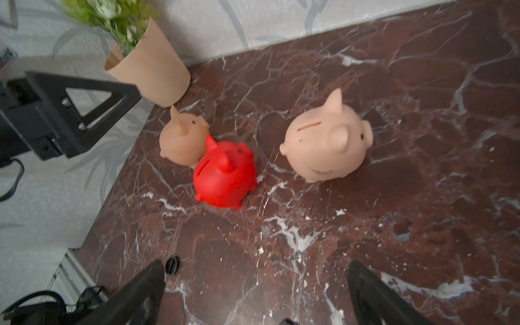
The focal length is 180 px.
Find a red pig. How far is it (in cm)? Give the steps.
Position in the image: (224, 175)
Edges: (218, 206), (234, 143)
Size in the image = sqrt((234 - 218)**2 + (206 - 143)**2) = 65 px
Actual size ~ 10.7 cm
Depth = focal length * actual size / size in the image = 180 * 10.7 / 65 = 29.6 cm
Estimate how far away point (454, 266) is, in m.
0.209
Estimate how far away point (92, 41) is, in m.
0.591
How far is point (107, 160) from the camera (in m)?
0.662
